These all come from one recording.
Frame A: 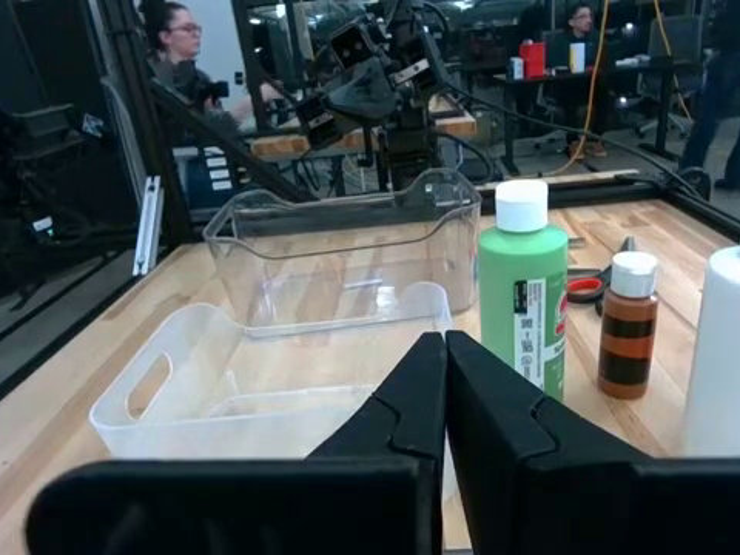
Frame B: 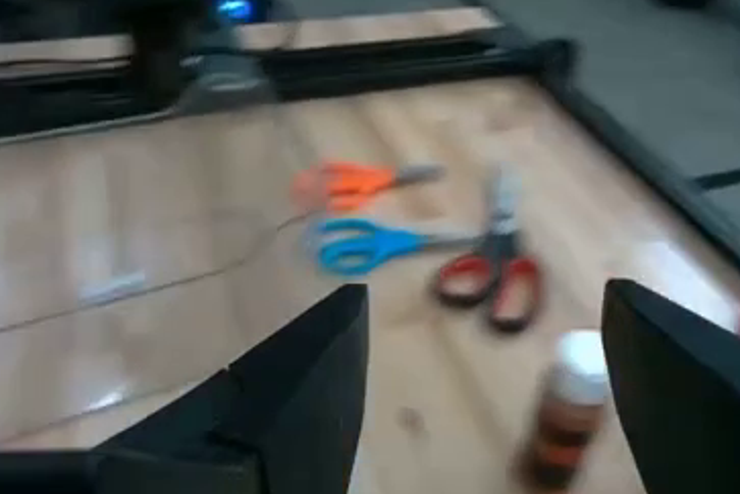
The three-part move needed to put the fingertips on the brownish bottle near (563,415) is 4.6cm right, 13.8cm down and 15.4cm forward.
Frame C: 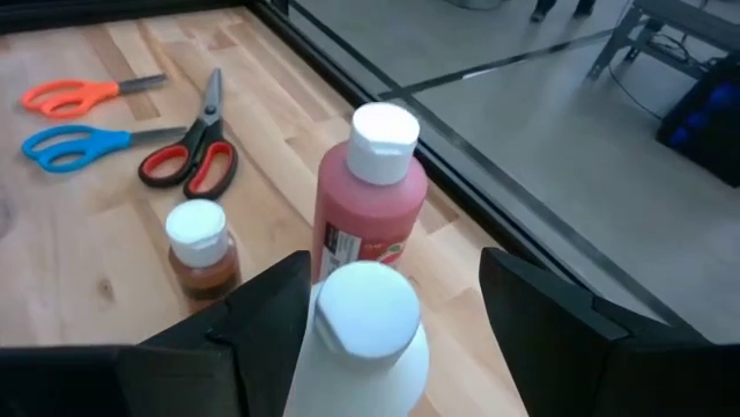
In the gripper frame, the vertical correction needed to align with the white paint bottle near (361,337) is 0.8cm down.
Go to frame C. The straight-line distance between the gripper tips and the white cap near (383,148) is 5.5cm.
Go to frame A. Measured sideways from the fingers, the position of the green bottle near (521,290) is 4.9cm right.
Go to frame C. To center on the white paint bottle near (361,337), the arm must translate left.
